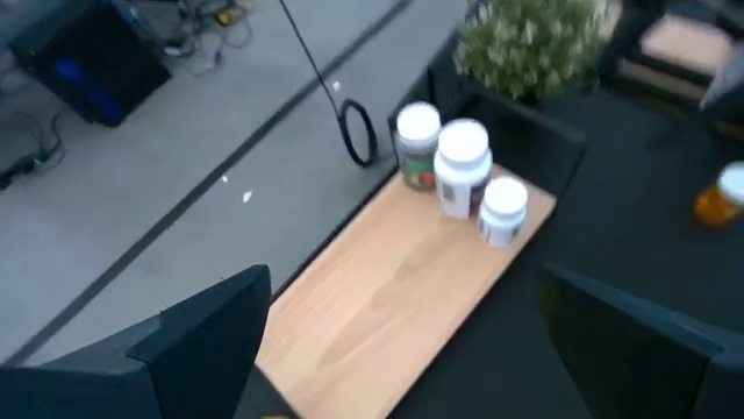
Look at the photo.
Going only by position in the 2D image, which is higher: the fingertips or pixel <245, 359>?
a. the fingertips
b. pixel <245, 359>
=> a. the fingertips
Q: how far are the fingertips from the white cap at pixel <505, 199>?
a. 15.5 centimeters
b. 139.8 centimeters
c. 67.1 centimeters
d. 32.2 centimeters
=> d. 32.2 centimeters
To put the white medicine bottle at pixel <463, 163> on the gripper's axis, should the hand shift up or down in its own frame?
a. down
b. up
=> a. down
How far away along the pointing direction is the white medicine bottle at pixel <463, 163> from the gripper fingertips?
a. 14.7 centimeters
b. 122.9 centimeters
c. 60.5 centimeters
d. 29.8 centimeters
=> d. 29.8 centimeters
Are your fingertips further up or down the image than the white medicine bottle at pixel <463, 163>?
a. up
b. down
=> b. down
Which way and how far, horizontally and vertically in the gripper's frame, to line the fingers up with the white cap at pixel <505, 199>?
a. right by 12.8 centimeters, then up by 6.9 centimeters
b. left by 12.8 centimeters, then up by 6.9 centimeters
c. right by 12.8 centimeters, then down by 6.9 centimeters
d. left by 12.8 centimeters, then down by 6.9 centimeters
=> c. right by 12.8 centimeters, then down by 6.9 centimeters
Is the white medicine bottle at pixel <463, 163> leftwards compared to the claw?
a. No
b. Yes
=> a. No
